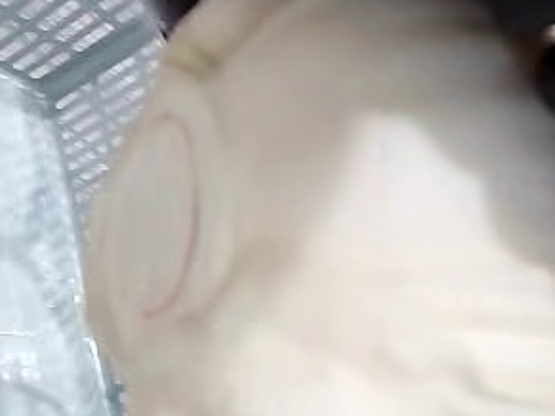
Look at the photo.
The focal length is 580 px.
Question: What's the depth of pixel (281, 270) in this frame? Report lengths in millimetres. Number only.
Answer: 75

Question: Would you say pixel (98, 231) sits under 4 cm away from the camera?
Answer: No

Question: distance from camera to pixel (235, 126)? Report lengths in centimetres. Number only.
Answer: 8.1

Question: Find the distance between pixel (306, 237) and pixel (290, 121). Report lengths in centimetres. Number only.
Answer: 1.5

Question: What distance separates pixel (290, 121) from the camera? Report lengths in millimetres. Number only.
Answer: 76

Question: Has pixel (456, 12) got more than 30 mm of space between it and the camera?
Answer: Yes

